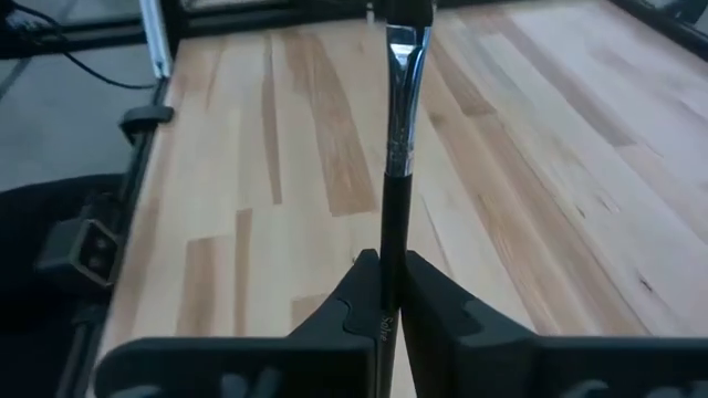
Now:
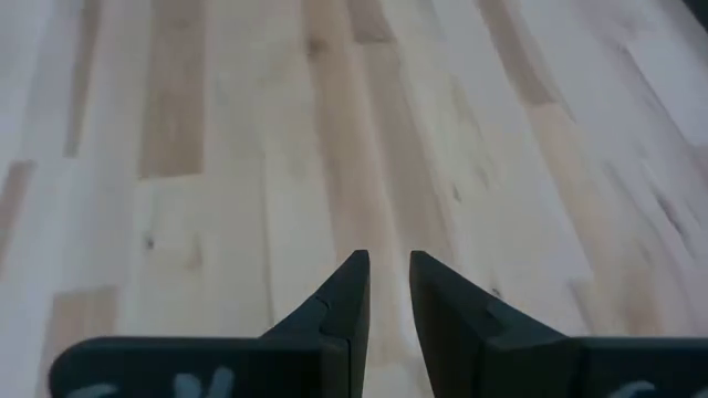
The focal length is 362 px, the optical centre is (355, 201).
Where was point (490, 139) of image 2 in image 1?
[595, 173]
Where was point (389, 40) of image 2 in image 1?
[490, 111]
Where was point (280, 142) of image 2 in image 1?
[432, 185]
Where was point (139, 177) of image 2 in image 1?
[332, 215]
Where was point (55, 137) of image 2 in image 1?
[263, 192]
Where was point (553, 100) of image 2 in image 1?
[636, 142]
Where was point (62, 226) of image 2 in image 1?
[283, 252]
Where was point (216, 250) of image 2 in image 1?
hidden
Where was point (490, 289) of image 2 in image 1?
[638, 281]
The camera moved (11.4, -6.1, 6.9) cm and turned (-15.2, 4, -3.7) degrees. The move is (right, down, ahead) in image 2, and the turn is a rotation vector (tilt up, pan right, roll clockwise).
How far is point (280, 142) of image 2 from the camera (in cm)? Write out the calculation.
In image 1: (432, 185)
Lens distortion: small
Corrected for the turn = (432, 185) rotated by (15.2, -4, 3.7) degrees = (413, 91)
Disparity in x = 413 - 280 = 133 px
Pixels from centre = 413 - 355 = 58 px
Depth = (focal length * move right - pixels from centre * move ahead) / disparity = (362 * 11.4 - 58 * 6.9) / 133 = (4126.8 - 400.2) / 133 = 3726.6 / 133 = 28.0 cm
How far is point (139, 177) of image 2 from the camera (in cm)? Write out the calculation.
In image 1: (332, 215)
Lens distortion: small
Corrected for the turn = (332, 215) rotated by (15.2, -4, 3.7) degrees = (308, 115)
Disparity in x = 308 - 139 = 169 px
Pixels from centre = 308 - 355 = -47 px
Depth = (focal length * move right - pixels from centre * move ahead) / disparity = (362 * 11.4 - (-47) * 6.9) / 169 = (4126.8 - (-324.3)) / 169 = 4451.1 / 169 = 26.3 cm
